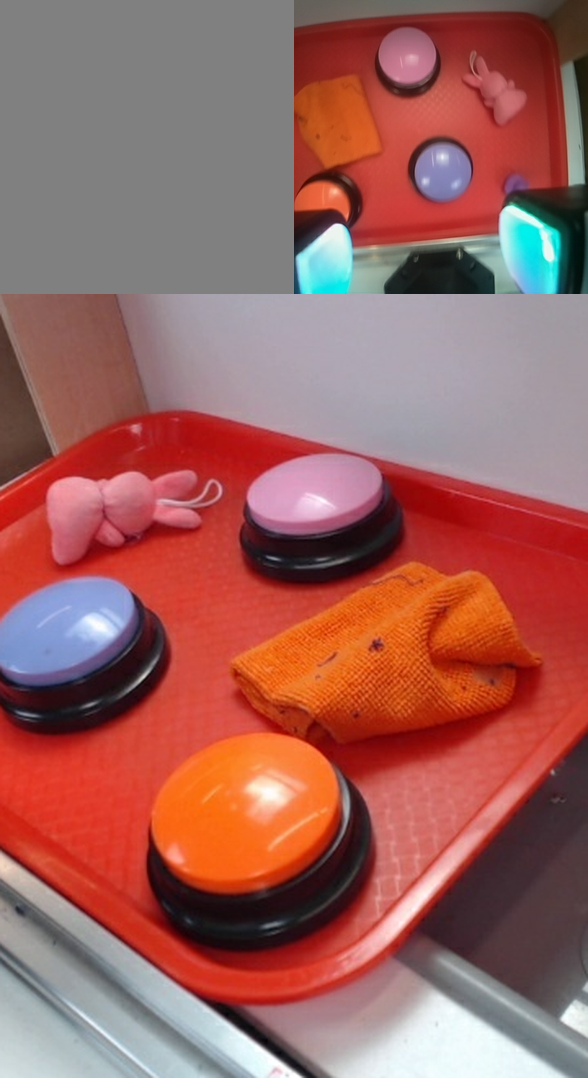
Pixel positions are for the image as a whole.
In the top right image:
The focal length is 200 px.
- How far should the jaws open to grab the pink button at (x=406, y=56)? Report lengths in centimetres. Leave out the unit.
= 7.1
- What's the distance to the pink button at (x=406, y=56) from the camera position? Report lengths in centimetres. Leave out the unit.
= 24.0
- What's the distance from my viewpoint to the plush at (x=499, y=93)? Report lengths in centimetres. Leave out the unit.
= 25.2
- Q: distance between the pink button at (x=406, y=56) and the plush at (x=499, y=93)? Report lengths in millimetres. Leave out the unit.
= 123
